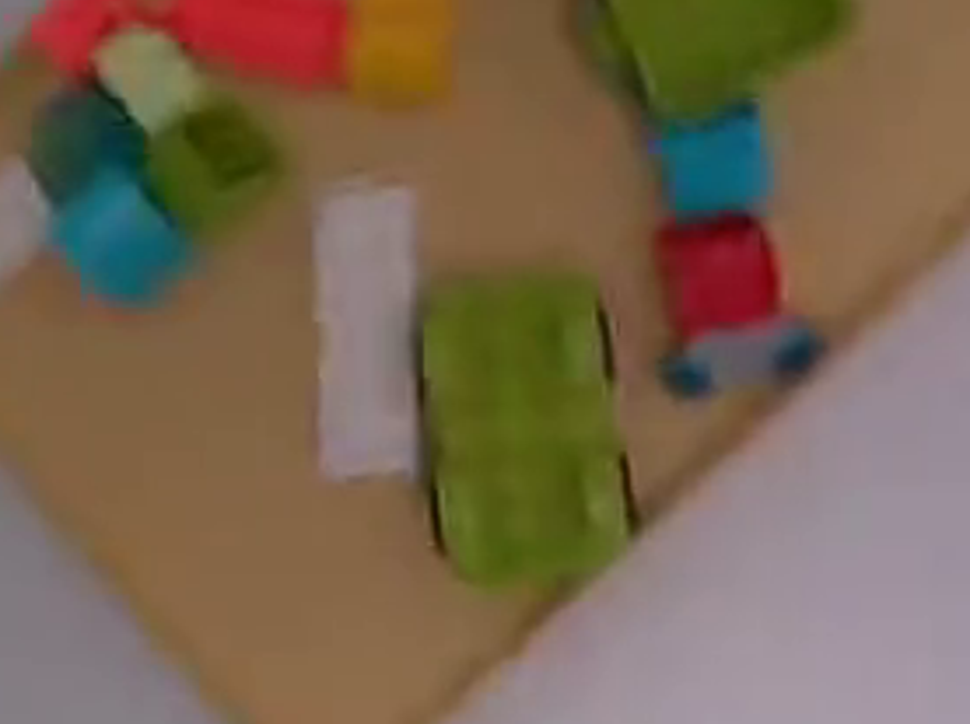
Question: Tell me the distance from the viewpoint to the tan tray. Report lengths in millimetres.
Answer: 453 mm

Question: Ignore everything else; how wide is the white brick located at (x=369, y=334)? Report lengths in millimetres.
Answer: 32 mm

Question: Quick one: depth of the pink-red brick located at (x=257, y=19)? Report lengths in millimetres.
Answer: 456 mm

